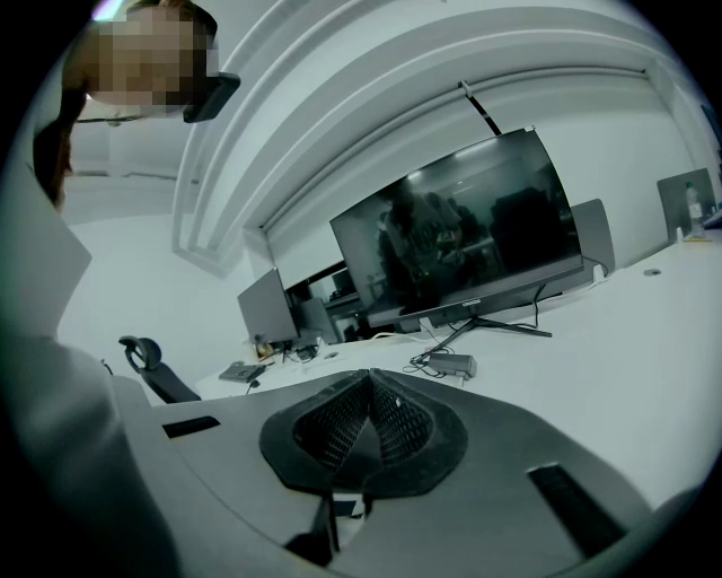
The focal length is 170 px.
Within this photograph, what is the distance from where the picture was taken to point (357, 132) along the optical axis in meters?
0.723

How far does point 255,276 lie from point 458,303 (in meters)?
1.381

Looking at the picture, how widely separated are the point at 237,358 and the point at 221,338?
0.877 feet

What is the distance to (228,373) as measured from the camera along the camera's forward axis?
750 millimetres

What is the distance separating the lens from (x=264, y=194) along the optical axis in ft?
3.146

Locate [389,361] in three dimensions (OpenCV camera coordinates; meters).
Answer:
(0.062, 0.217, 0.472)

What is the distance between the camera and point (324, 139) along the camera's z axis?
27.91 inches

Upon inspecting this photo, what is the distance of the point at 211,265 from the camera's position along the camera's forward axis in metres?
1.468

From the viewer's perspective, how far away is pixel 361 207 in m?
0.448

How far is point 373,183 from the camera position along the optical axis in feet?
2.726

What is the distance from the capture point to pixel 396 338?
0.633m

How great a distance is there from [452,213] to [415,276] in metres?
0.175

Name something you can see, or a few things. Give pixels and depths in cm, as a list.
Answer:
- large dark monitor [474, 244]: 34.6 cm

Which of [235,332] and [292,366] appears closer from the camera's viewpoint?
[292,366]

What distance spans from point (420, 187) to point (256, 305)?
101.2cm

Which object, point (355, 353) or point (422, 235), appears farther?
point (355, 353)

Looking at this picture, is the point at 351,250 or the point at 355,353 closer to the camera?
the point at 351,250

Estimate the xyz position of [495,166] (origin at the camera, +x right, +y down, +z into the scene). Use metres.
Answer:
(0.286, -0.273, 0.280)
